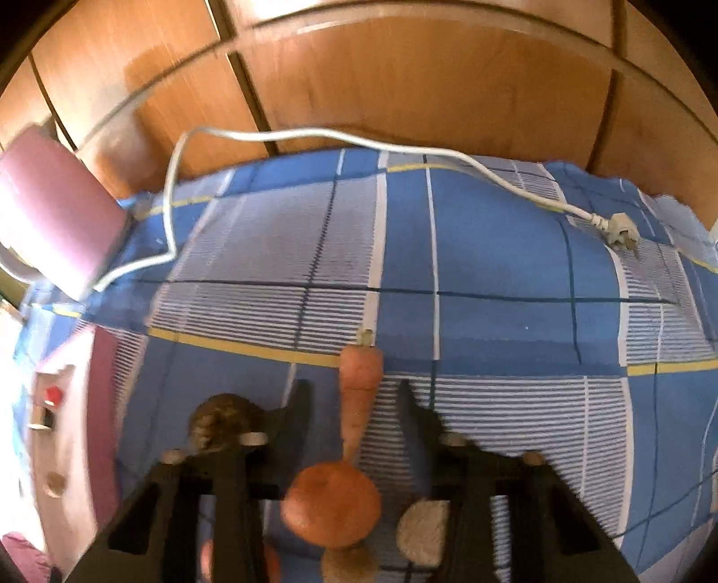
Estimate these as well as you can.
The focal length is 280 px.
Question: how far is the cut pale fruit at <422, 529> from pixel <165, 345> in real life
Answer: 19.2 cm

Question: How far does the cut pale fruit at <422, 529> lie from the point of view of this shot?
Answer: 8.0 cm

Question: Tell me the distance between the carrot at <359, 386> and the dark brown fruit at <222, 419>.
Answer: 6.8 cm

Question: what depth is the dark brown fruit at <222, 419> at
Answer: 11.4 cm

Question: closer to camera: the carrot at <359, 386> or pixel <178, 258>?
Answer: the carrot at <359, 386>

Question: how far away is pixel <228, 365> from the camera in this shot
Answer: 15.2 cm

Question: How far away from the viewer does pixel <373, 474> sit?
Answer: 11.5 cm

